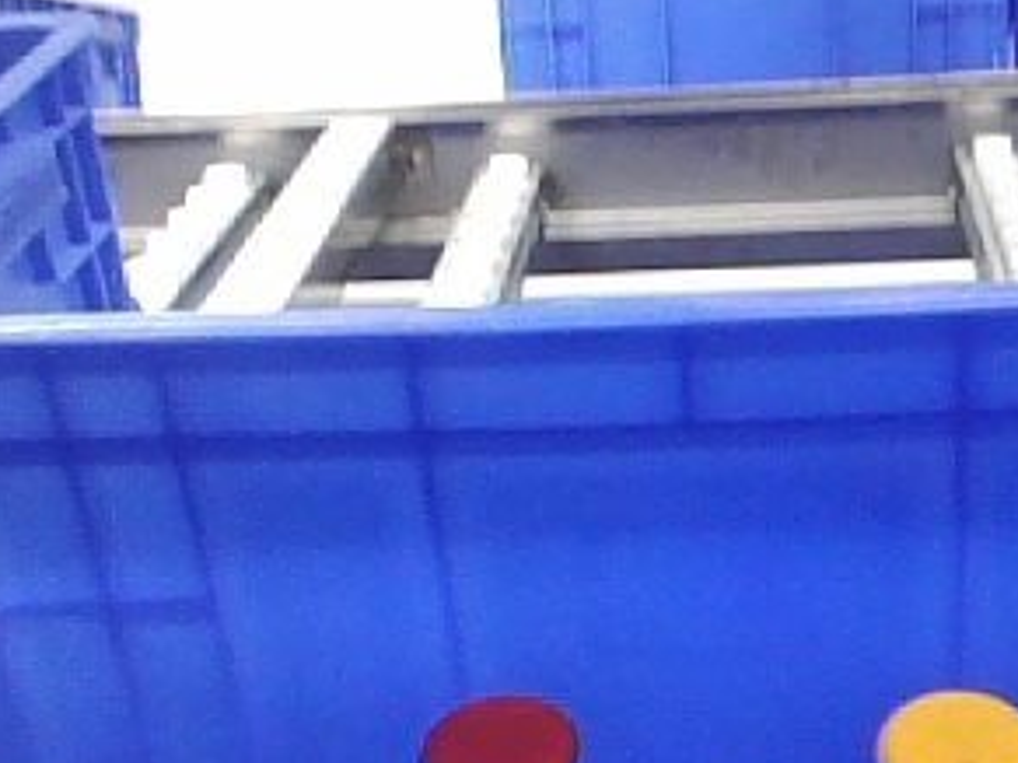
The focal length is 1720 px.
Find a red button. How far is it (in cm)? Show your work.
Position in the image: (505, 750)
Edges: (425, 754), (578, 754)
Apparent size = 578 - 425 = 153 px
Real size ≈ 3.8 cm
Distance = focal length · real size / apparent size = 1720 · 3.8 / 153 = 42.7 cm
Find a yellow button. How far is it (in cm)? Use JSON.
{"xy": [963, 750], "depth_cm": 40.3}
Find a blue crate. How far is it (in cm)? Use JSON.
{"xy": [645, 5], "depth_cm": 147.5}
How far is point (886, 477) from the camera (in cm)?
44.9
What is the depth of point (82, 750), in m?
0.499
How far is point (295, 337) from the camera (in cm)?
43.4
